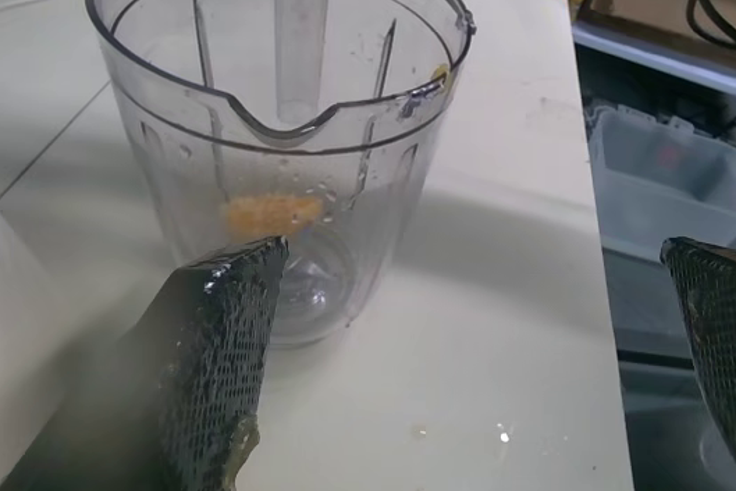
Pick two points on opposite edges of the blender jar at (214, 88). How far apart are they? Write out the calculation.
Real span ~ 12.0 cm
Edges: (99, 32), (420, 188)
Span in pixels = sqrt((420 - 99)**2 + (188 - 32)**2) = 357 px
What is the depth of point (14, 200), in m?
0.315
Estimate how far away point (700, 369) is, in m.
0.089
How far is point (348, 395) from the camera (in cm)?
27.7
